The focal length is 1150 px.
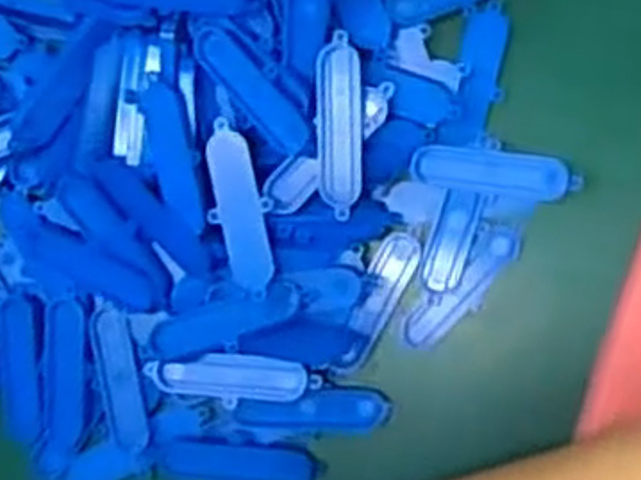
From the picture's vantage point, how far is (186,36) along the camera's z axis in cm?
39.0

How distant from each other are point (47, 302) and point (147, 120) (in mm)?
76

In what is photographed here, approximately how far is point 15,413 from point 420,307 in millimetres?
152

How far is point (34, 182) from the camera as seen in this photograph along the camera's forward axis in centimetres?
41.5

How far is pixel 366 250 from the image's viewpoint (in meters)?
0.40

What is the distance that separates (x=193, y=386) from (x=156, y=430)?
2.3cm

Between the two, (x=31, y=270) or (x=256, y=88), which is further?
(x=31, y=270)

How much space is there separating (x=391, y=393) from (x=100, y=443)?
106 millimetres

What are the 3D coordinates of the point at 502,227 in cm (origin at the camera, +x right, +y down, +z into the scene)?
(6.3, -0.4, 39.4)

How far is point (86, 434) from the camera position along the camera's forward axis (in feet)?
1.37

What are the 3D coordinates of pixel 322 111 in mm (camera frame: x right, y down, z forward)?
(1, -42, 379)

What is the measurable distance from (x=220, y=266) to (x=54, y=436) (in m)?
0.09

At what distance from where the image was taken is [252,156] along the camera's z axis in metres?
0.39

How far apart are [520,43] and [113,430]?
0.20 metres

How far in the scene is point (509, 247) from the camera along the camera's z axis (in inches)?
15.57

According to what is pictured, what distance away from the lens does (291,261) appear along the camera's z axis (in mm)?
390

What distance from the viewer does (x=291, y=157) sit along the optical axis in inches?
15.08

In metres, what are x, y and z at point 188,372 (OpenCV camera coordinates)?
(-0.045, 0.045, 0.400)

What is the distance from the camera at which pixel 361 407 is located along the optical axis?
0.40 meters
